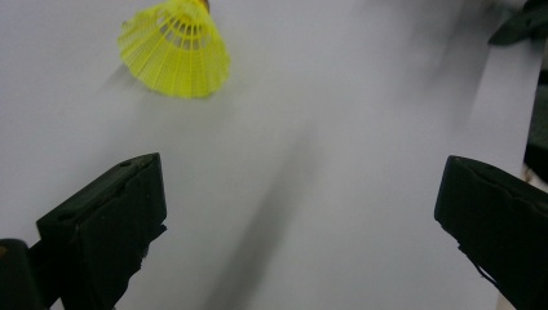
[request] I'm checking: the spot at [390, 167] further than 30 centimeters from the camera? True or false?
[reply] false
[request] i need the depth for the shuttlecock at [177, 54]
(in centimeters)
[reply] Around 19.4 centimeters.
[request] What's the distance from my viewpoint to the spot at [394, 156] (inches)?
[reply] 8.3 inches.
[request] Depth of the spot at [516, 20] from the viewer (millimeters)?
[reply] 168 millimeters.
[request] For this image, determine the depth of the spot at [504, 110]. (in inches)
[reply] Approximately 9.5 inches.
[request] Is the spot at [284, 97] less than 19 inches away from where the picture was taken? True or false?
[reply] true
